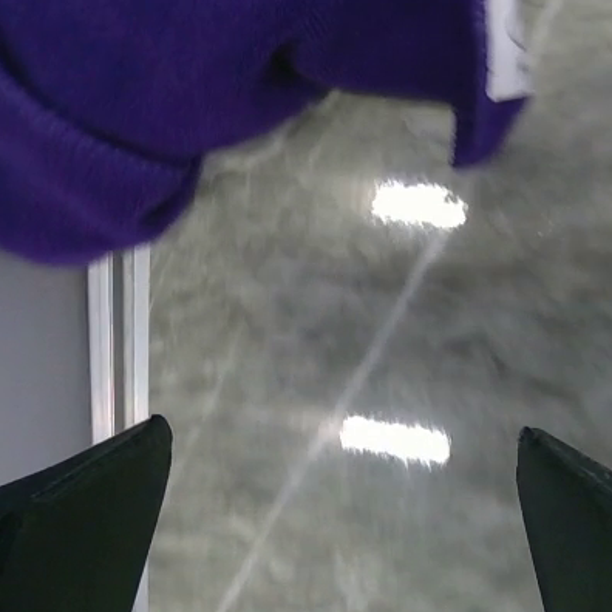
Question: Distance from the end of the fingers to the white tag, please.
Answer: approx 105 millimetres

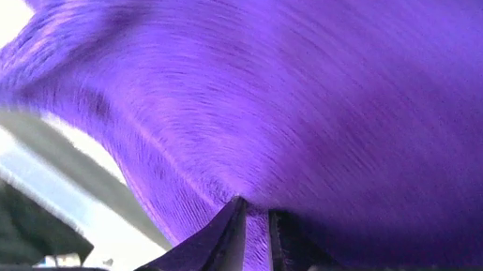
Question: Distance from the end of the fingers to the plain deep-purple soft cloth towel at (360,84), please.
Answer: approx 77 millimetres

